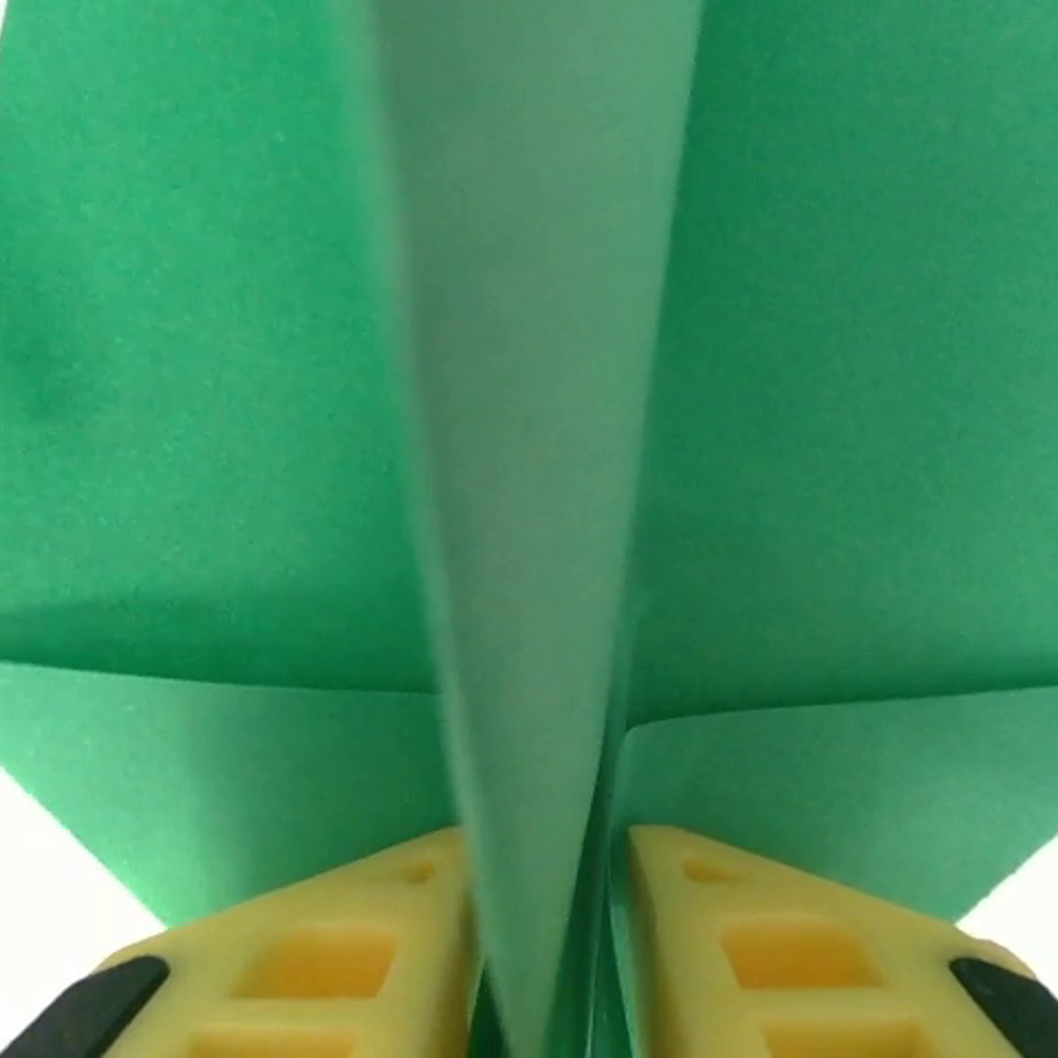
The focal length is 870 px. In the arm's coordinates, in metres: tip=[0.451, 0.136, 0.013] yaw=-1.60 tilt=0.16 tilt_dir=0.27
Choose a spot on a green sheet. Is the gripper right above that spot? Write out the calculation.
Green sheet: at (538, 424)
Where the gripper would land: (562, 865)
Error right in the image ≈ -0.002 m
Error up in the image ≈ 0.047 m
Image right, in the arm's axes = (cos(yaw), sin(yaw)) = (cos(-1.60), sin(-1.60)) = (-0.029, -1.000)
Image up, in the arm's axes = (-sin(yaw), cos(yaw)) = (1.000, -0.029)
Move = error right × image right + error up × image up = -0.002 × (-0.029, -1.000) + 0.047 × (1.000, -0.029) = (0.047, 0.001) m
New position = tip + move = (0.451, 0.136) + (0.047, 0.001) = (0.498, 0.137) m
Distance to move = √(0.047² + 0.001²) = 0.047 m
Lined up (within 0.02 m)? 0.047 ≥ 0.02, so no
